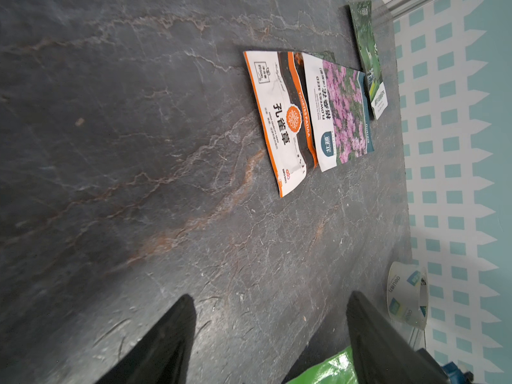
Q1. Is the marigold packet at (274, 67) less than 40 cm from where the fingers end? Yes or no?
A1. Yes

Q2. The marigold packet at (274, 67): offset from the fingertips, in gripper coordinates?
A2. Right by 0.4 cm, up by 9.0 cm and forward by 14.6 cm

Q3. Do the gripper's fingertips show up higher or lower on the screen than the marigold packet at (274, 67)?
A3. Lower

